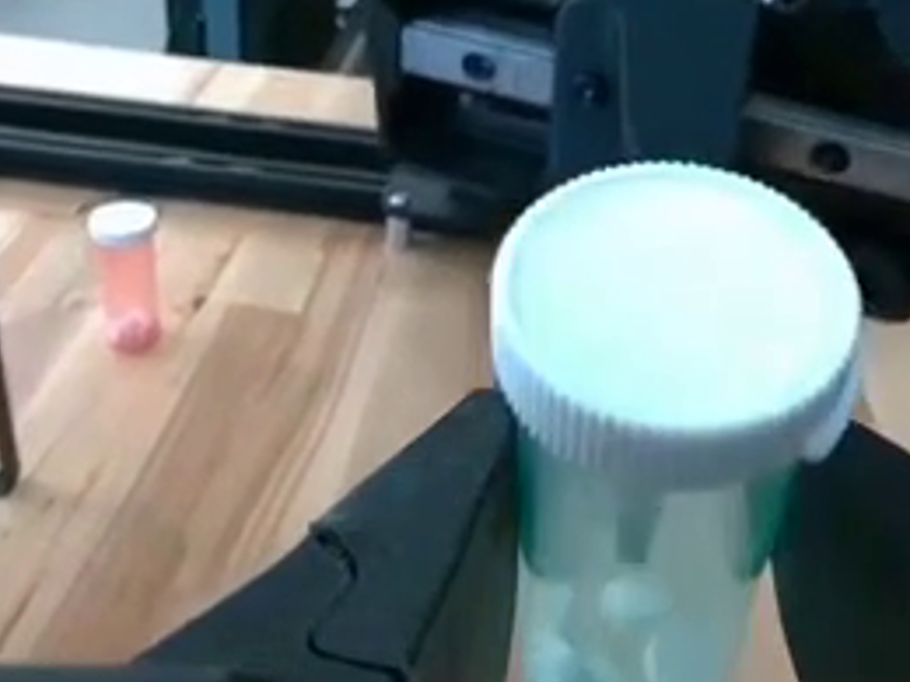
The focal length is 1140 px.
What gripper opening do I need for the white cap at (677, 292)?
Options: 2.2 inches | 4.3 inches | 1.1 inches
1.1 inches
